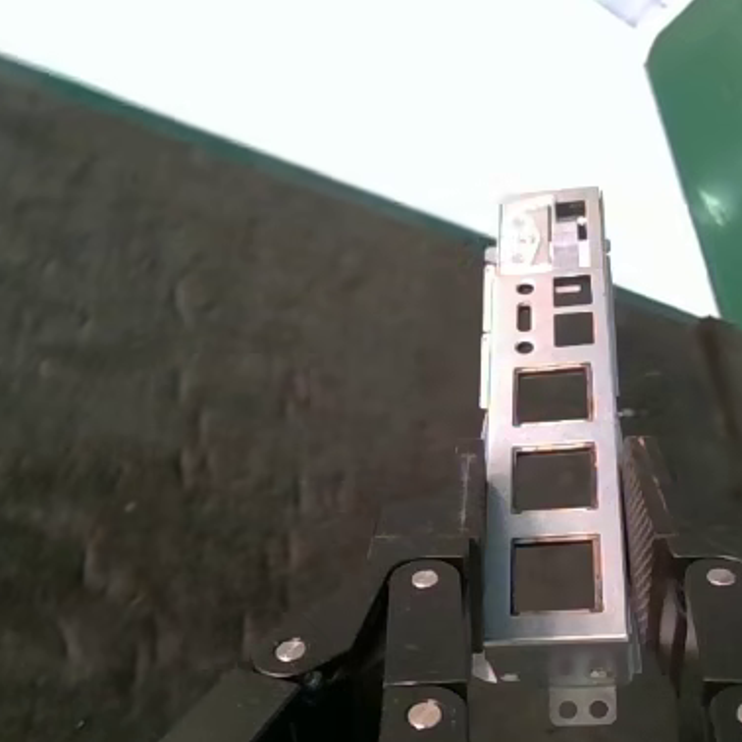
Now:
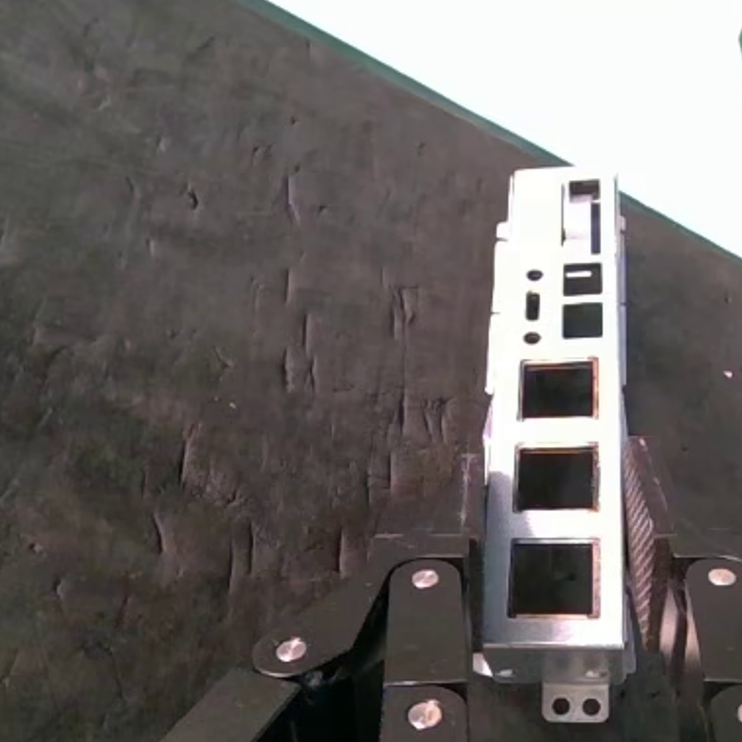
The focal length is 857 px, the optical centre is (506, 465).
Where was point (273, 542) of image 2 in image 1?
[177, 632]
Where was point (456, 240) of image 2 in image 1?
[346, 318]
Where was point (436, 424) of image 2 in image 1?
[332, 499]
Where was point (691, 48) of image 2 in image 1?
[596, 81]
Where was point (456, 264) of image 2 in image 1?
[346, 342]
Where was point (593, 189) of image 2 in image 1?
moved
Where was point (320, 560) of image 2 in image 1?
[225, 643]
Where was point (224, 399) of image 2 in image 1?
[122, 503]
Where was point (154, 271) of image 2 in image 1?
[46, 391]
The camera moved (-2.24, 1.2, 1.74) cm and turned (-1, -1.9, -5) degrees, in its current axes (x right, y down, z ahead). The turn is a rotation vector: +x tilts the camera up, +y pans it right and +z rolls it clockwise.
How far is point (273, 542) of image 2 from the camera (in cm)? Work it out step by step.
In image 1: (177, 632)
Lens distortion: small
With the camera's turn undone = (177, 632) rotated by (1, 1.9, 5) degrees = (198, 587)
Shift in x = 198 − 273 = -75 px
Pixels from centre = 198 − 506 = -308 px
Depth = (focal length × move right − pixels from centre × move ahead) ÷ shift = (857 × (-2.24) − (-308) × 1.74) ÷ (-75) = (-1919.68 − (-535.92)) ÷ (-75) = -1383.76 ÷ (-75) = 18.5 cm
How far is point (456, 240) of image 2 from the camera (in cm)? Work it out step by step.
In image 1: (346, 318)
Lens distortion: small
With the camera's turn undone = (346, 318) rotated by (1, 1.9, 5) degrees = (389, 291)
Shift in x = 389 − 456 = -67 px
Pixels from centre = 389 − 506 = -117 px
Depth = (focal length × move right − pixels from centre × move ahead) ÷ shift = (857 × (-2.24) − (-117) × 1.74) ÷ (-67) = (-1919.68 − (-203.58)) ÷ (-67) = -1716.1 ÷ (-67) = 25.6 cm
